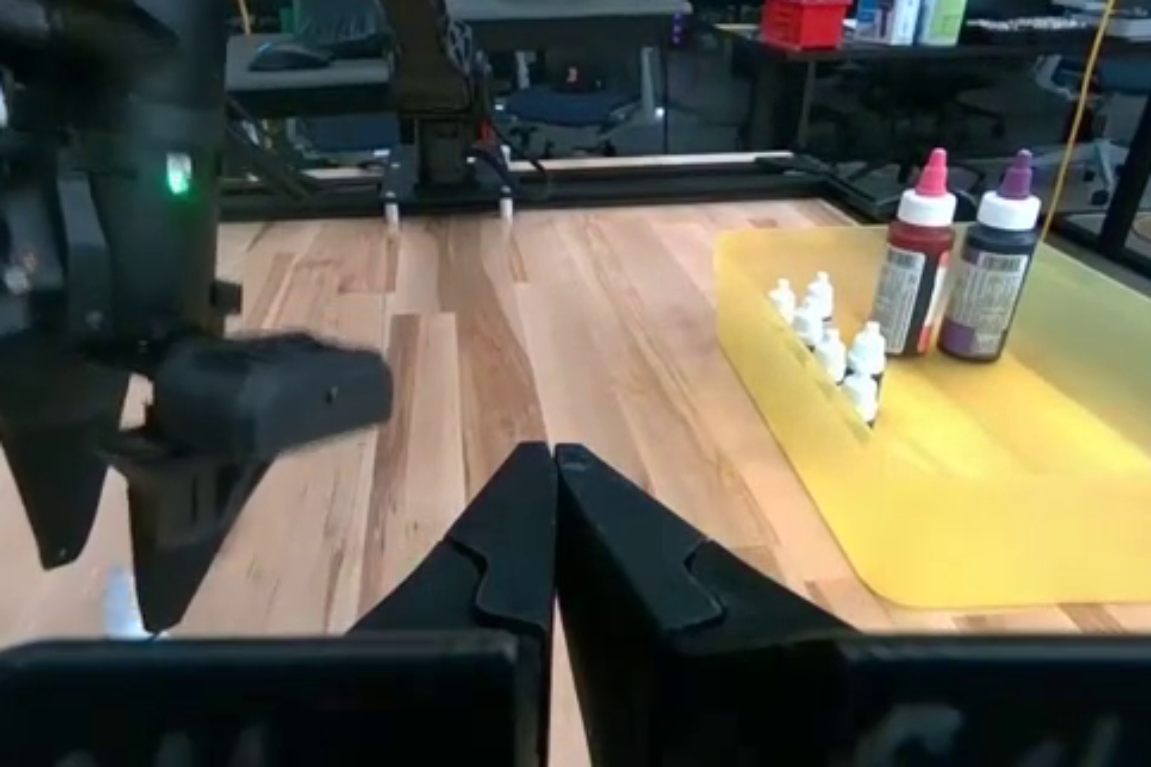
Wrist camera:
To pick up the red bottle, how wide is it across, in centimetres? Return JSON. Answer: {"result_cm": 3.6}
The red bottle: how long, in centimetres? Return JSON. Answer: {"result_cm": 11.9}
Which is farther away in this picture, the yellow tray or the red bottle? Return JSON. Answer: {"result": "red bottle"}
